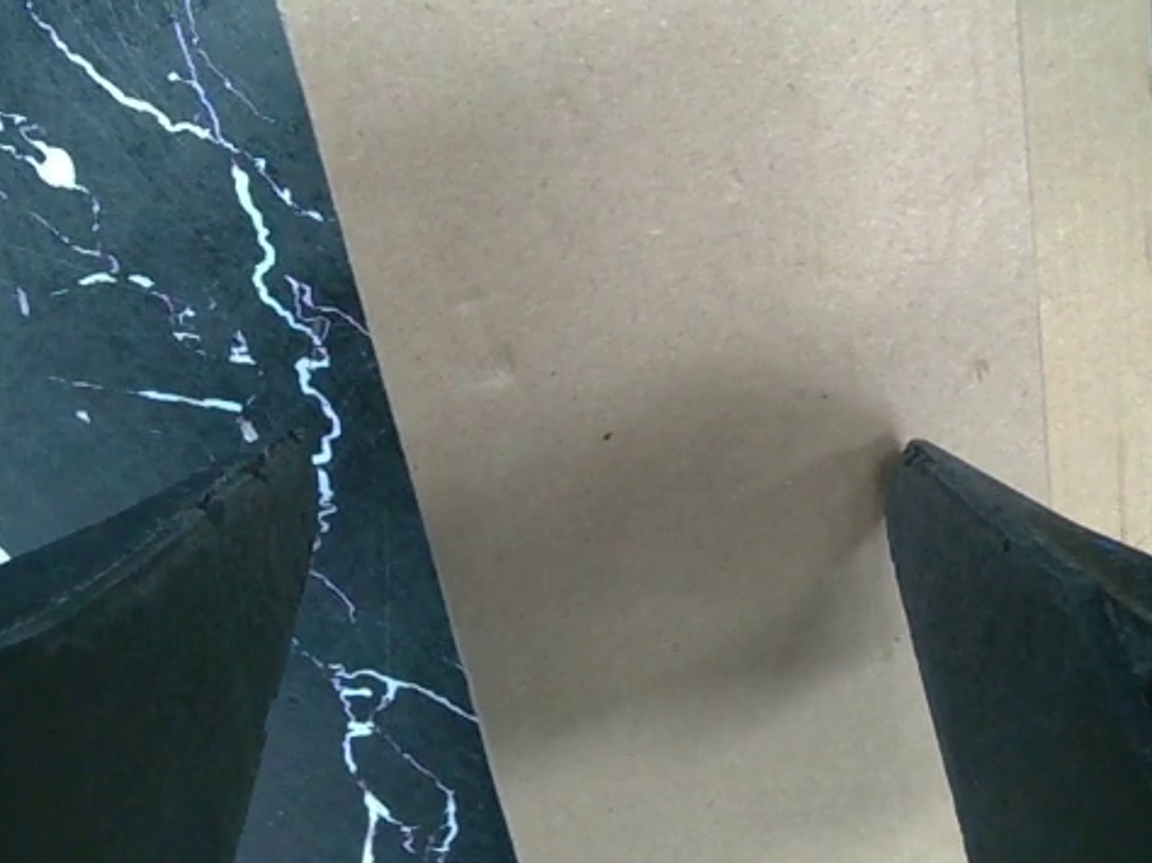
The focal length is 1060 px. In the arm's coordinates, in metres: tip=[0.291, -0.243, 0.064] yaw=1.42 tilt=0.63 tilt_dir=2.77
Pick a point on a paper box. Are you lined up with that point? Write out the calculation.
Paper box: at (698, 275)
Spot straight below the gripper: (598, 458)
Gap right in the image ≈ 0.012 m
Gap up in the image ≈ 0.028 m
Image right, in the arm's axes = (cos(yaw), sin(yaw)) = (cos(1.42), sin(1.42)) = (0.150, 0.989)
Image up, in the arm's axes = (-sin(yaw), cos(yaw)) = (-0.989, 0.150)
Move = gap right × image right + gap up × image up = 0.012 × (0.150, 0.989) + 0.028 × (-0.989, 0.150) = (-0.026, 0.016) m
New position = tip + move = (0.291, -0.243) + (-0.026, 0.016) = (0.265, -0.227) m
Length of the move = √((-0.026)² + 0.016²) = 0.031 m
Lined up (within 0.02 m)? 0.031 ≥ 0.02, so no
